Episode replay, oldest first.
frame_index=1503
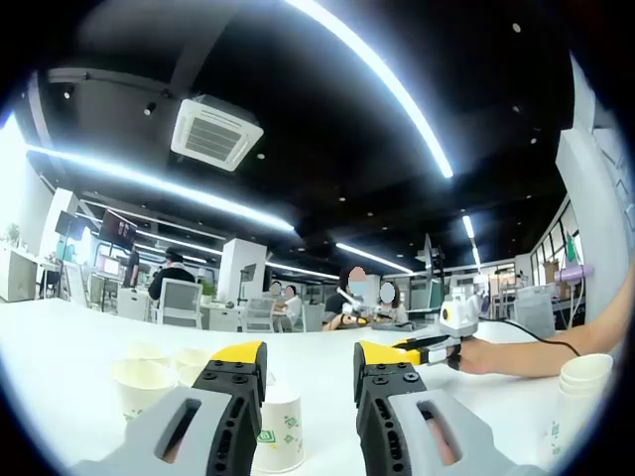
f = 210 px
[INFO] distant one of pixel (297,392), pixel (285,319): pixel (285,319)
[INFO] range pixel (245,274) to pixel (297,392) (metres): 4.06
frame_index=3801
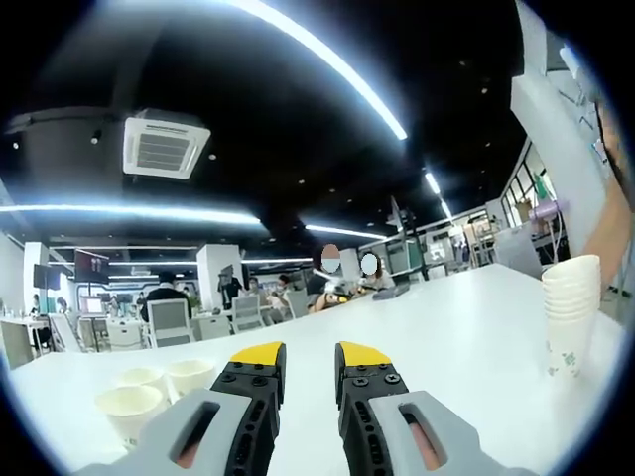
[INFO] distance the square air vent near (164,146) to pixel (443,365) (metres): 2.64
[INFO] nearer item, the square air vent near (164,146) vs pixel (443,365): pixel (443,365)
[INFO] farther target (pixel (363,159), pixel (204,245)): pixel (204,245)
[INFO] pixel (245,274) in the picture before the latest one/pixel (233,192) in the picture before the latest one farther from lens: pixel (245,274) in the picture before the latest one
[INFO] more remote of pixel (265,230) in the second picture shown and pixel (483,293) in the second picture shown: pixel (265,230) in the second picture shown
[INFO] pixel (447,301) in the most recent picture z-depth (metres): 0.63
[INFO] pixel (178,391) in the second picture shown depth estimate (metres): 0.15
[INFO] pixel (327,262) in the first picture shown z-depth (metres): 5.31
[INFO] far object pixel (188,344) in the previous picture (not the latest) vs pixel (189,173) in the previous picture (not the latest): pixel (189,173) in the previous picture (not the latest)
